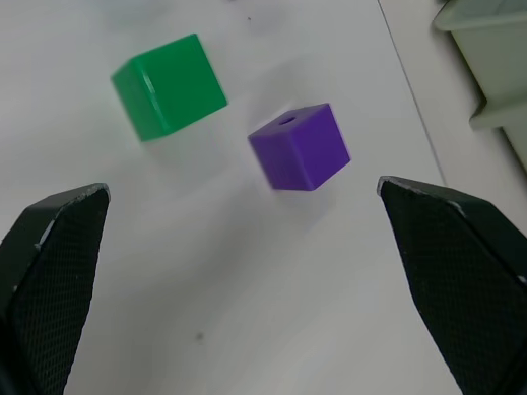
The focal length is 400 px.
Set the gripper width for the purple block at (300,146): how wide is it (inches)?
I'd say 1.5 inches.
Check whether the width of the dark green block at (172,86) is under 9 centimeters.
yes
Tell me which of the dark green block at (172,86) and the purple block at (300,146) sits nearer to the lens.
Looks like the dark green block.
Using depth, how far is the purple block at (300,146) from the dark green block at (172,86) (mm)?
Around 60 millimeters.
